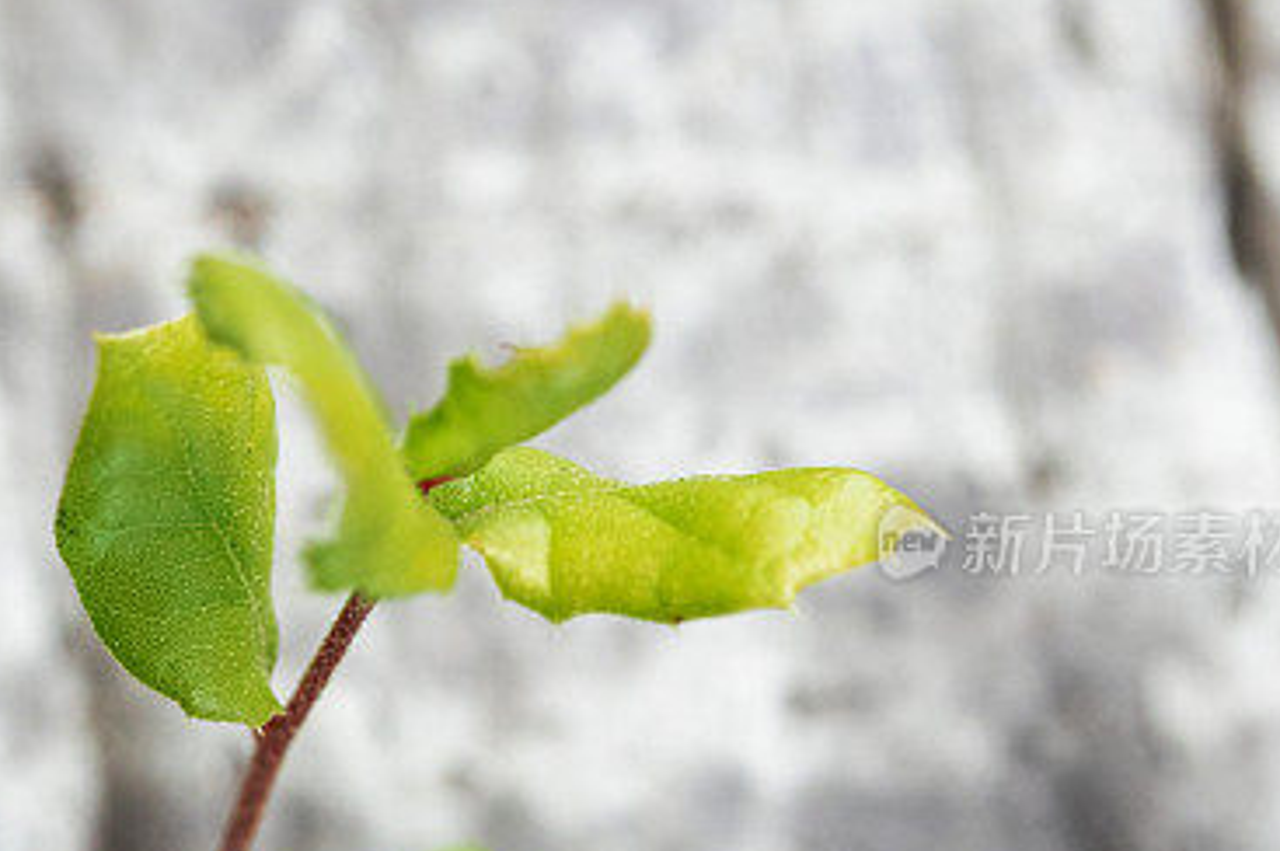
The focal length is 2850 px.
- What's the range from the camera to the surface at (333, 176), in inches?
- approx. 8 inches
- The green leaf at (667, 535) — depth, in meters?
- approx. 0.13 meters
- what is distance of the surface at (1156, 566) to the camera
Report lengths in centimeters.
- approx. 21 centimeters
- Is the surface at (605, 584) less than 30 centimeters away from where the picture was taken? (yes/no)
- yes
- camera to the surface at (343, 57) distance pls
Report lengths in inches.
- approx. 8 inches
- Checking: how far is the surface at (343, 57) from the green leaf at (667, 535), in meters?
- approx. 0.08 meters
